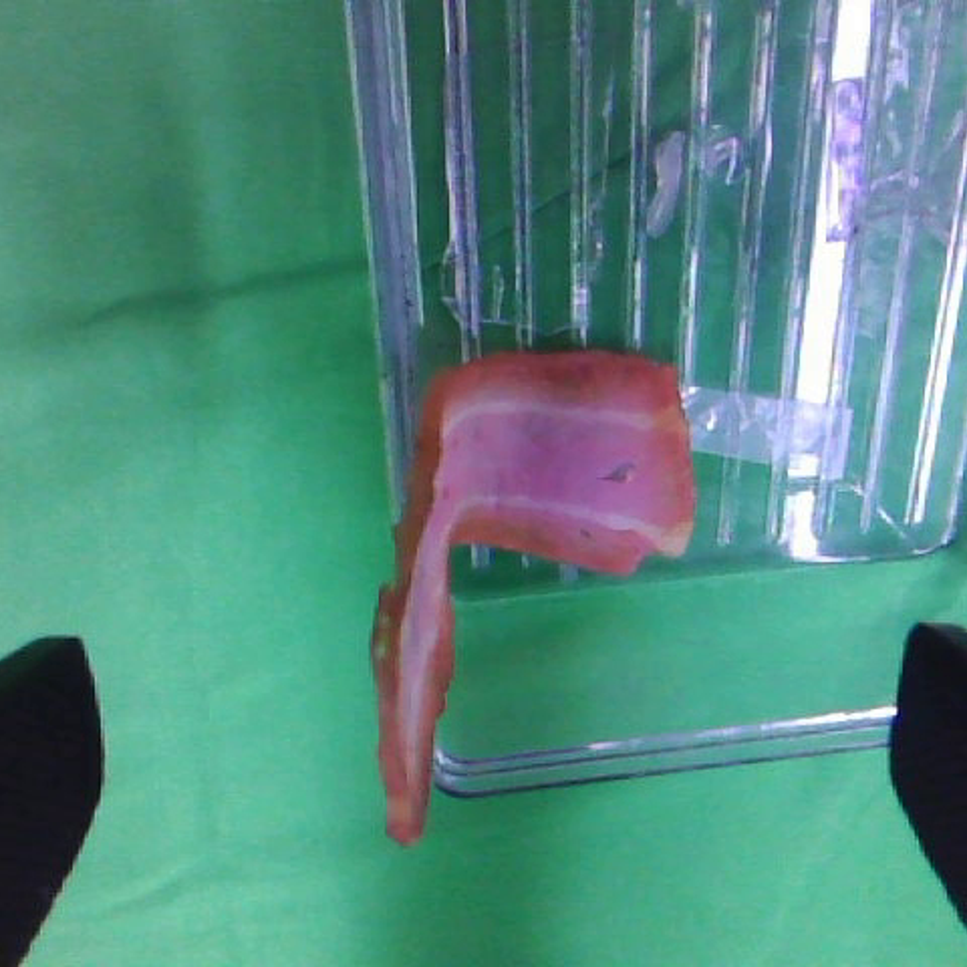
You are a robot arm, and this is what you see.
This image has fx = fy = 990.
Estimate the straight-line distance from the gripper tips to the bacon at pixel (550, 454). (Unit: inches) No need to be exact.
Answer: Close to 3 in.
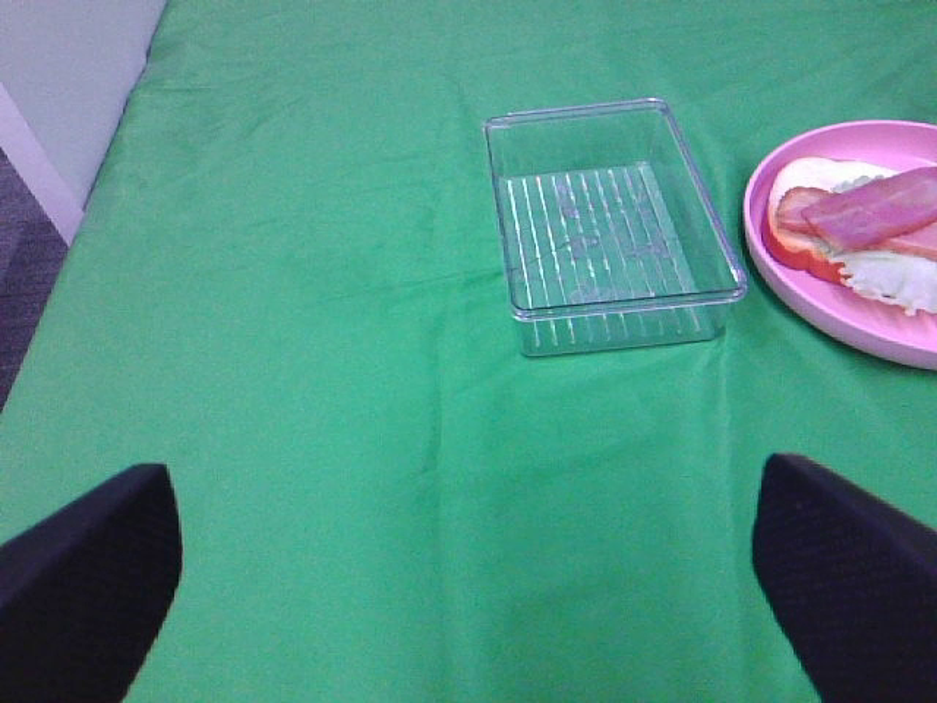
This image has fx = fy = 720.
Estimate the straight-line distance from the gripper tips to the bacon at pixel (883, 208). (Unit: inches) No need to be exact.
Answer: Close to 17 in.
